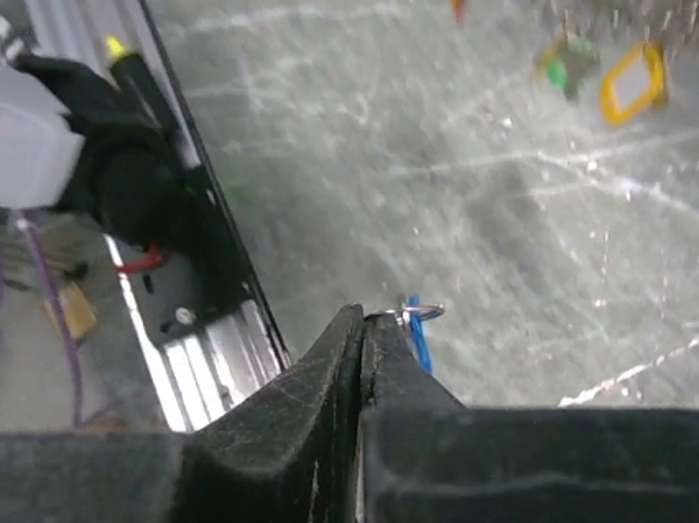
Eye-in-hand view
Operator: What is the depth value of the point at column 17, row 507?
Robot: roughly 41 millimetres
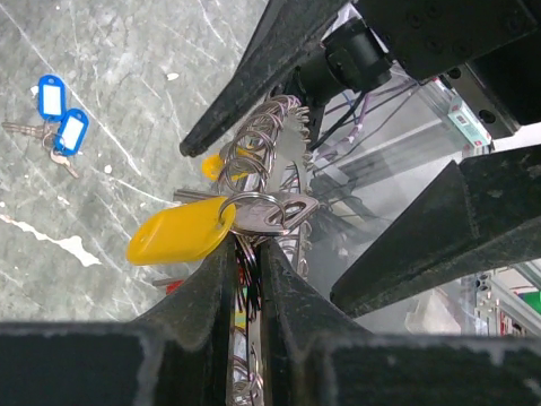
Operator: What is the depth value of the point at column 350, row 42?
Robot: roughly 518 millimetres
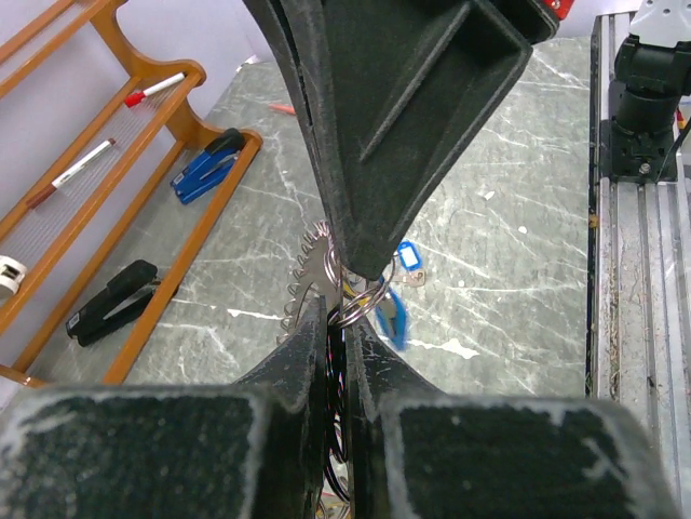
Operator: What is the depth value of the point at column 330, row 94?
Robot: roughly 108 millimetres
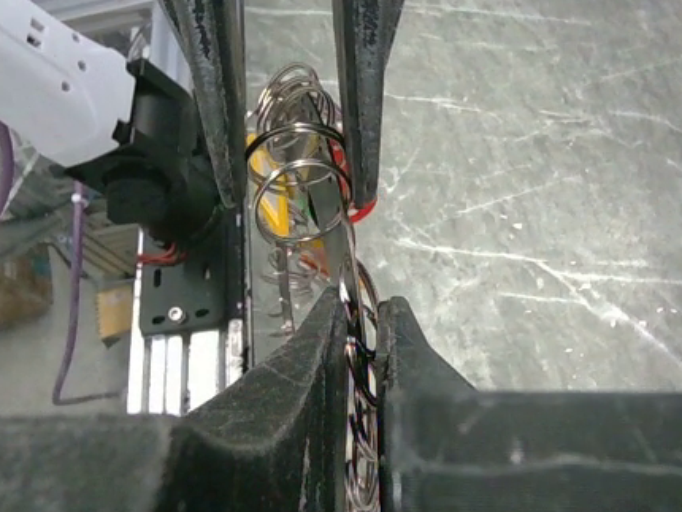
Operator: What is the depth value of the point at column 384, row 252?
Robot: roughly 481 millimetres
